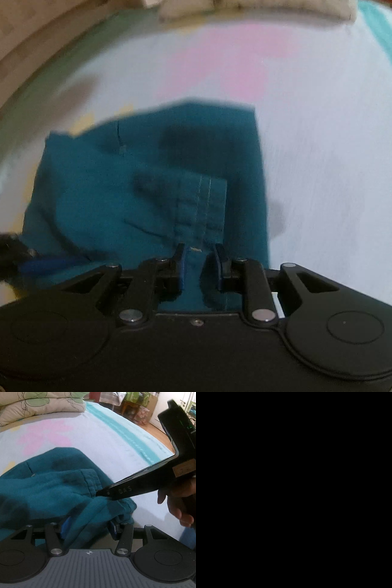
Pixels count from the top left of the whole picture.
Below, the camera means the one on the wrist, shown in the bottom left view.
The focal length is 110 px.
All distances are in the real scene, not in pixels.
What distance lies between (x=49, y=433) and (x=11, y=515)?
34.6cm

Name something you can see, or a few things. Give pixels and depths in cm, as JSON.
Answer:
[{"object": "door", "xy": [157, 410], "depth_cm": 141.7}, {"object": "bedspread", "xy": [105, 442], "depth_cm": 37.0}, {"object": "teal pants", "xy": [42, 490], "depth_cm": 16.5}]

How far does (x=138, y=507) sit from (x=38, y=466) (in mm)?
233

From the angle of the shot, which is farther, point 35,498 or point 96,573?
point 35,498

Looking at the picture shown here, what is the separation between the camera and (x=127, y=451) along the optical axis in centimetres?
36.1

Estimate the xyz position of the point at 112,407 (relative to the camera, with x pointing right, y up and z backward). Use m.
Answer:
(0.218, 1.079, -1.175)

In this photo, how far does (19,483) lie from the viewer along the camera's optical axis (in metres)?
0.166

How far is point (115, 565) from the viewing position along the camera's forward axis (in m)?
0.049

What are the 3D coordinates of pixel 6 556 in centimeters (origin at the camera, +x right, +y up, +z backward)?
(-5.3, -3.9, -4.0)

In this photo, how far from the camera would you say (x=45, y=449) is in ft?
0.938

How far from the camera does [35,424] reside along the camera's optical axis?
0.394m

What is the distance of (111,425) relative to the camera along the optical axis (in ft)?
1.620

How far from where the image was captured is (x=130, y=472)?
29.1 cm

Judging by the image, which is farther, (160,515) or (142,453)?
(142,453)

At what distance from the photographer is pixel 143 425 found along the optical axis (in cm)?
150.8

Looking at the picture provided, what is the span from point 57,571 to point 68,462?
0.219m

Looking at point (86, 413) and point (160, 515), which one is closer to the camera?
point (160, 515)

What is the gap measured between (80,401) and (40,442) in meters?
0.420
